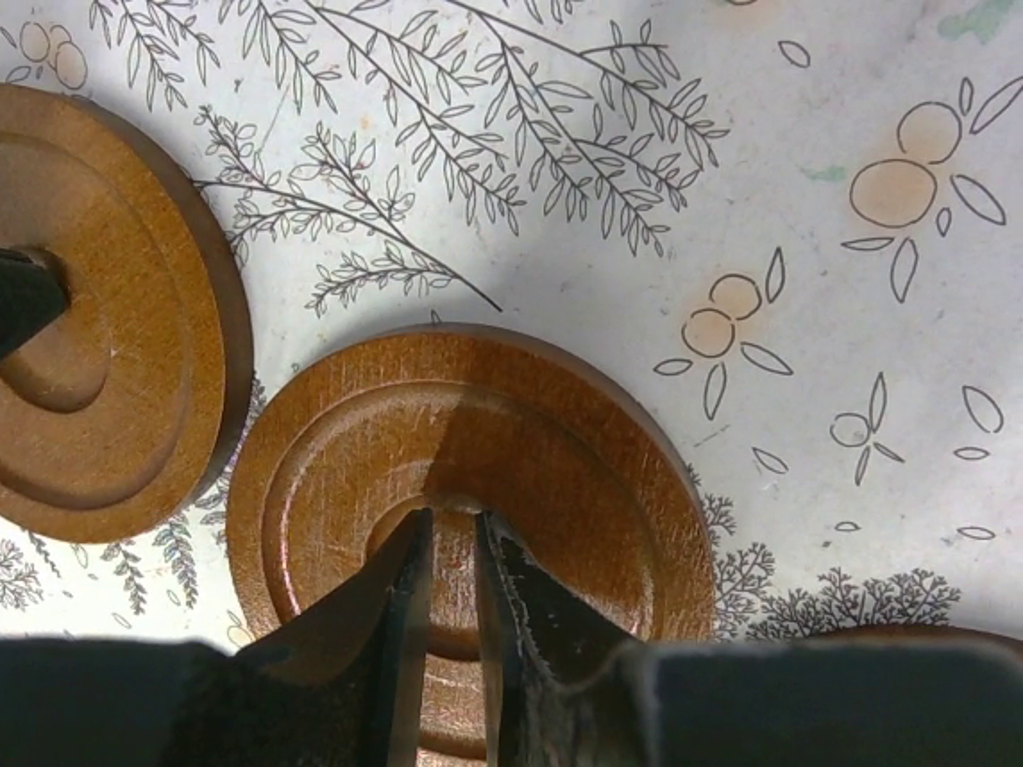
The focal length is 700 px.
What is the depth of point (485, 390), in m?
0.136
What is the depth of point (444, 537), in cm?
15.2
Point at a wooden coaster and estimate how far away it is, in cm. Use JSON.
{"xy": [111, 419], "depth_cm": 16.9}
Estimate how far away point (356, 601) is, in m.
0.093
